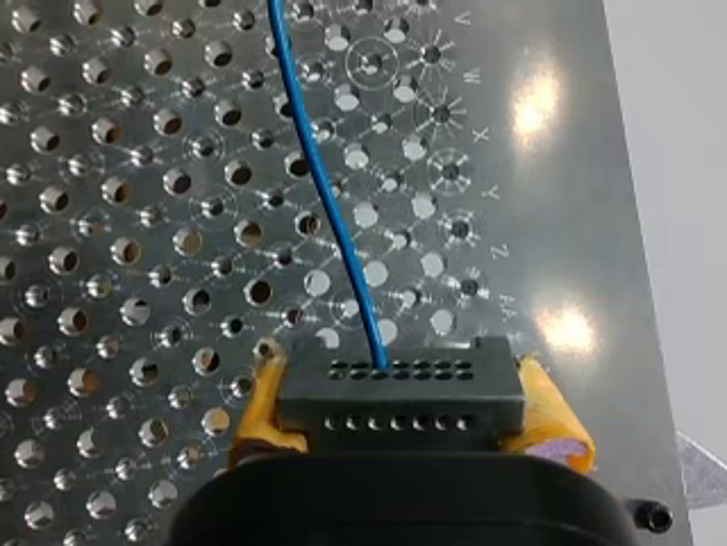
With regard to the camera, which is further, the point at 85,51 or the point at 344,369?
the point at 85,51

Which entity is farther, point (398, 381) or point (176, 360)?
point (176, 360)

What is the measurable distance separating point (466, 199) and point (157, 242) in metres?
0.104

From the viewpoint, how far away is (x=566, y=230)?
0.231 m

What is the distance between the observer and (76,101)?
0.759 feet

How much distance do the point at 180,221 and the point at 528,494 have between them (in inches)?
6.86

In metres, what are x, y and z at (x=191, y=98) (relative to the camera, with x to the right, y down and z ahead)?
(-0.057, -0.057, 0.231)

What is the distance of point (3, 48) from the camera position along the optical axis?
0.758 feet

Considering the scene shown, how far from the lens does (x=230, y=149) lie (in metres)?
0.231

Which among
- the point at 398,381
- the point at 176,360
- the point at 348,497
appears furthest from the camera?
the point at 176,360

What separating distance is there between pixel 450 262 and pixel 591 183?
0.056 m

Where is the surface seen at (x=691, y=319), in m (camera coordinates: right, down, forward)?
(0.118, 0.017, 0.242)

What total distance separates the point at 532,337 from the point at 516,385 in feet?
0.382

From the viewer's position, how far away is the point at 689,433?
24.3cm

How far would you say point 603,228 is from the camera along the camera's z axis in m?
0.232

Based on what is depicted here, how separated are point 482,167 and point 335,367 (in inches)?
5.02

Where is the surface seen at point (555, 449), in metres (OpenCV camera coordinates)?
(0.032, 0.029, 0.113)

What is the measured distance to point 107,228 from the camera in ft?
0.749

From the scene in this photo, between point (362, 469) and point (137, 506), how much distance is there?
0.164 m

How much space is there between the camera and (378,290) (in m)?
0.229

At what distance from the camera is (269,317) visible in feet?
0.747

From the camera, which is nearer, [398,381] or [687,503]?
[398,381]

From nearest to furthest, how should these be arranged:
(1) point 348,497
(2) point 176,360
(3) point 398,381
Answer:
(1) point 348,497, (3) point 398,381, (2) point 176,360
